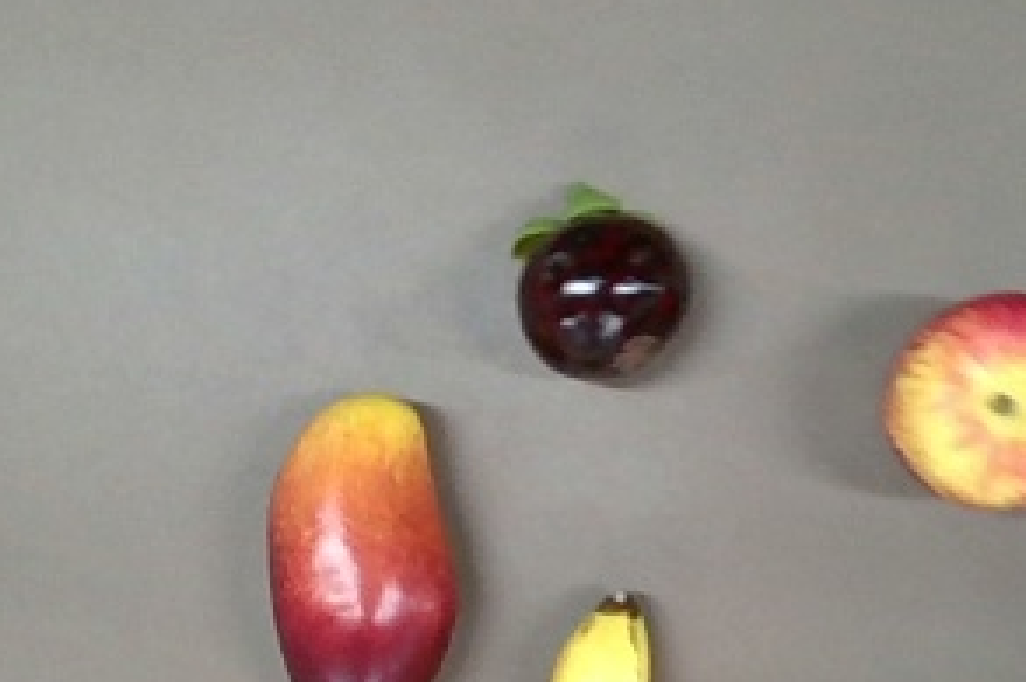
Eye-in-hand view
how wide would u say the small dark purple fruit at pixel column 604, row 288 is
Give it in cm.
6.6 cm
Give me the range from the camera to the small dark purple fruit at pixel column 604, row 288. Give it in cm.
45.9 cm
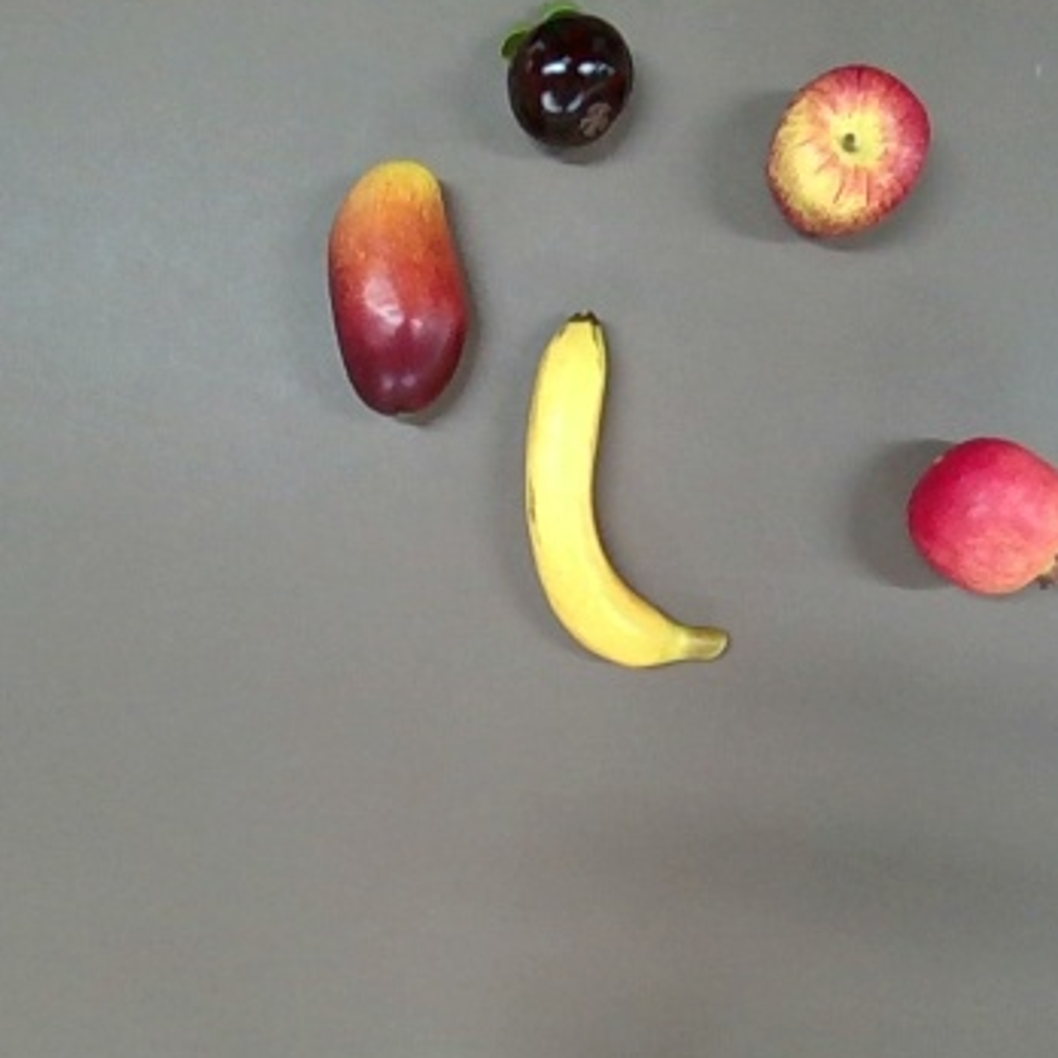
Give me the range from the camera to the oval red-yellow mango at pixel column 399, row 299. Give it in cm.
57.2 cm
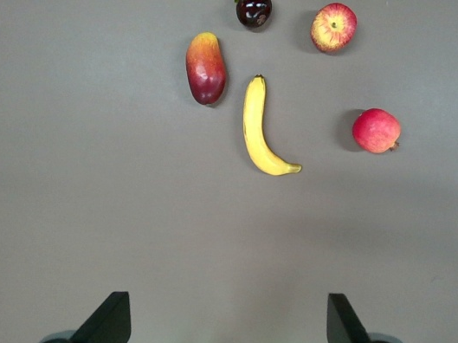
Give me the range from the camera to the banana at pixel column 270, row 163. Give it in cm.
62.2 cm
